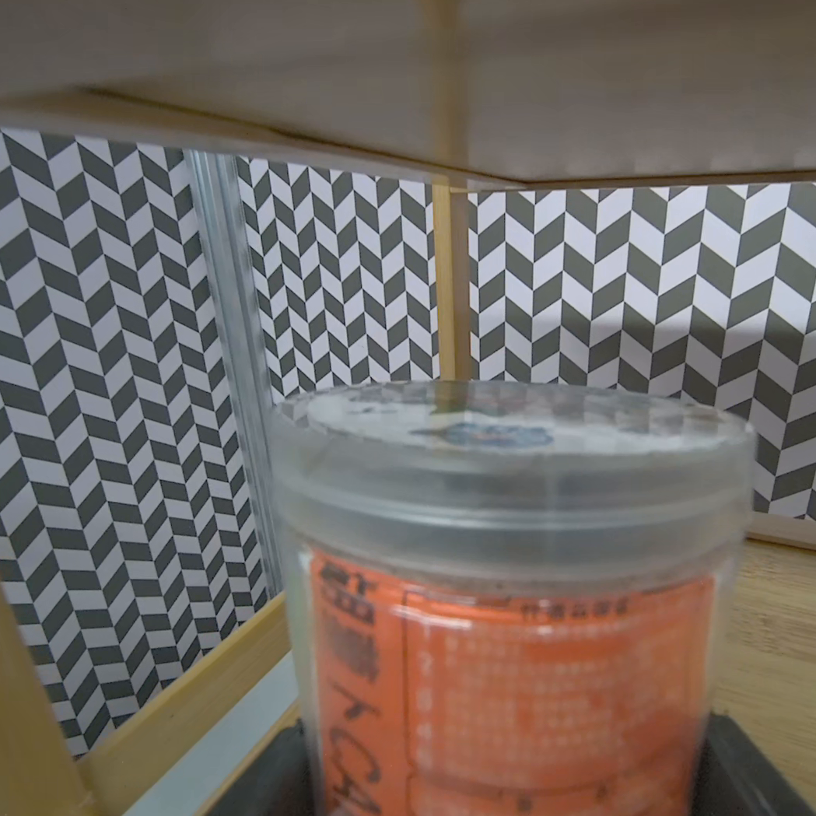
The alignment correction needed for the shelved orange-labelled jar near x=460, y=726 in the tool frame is 0.2 cm to the left and 3.6 cm up.
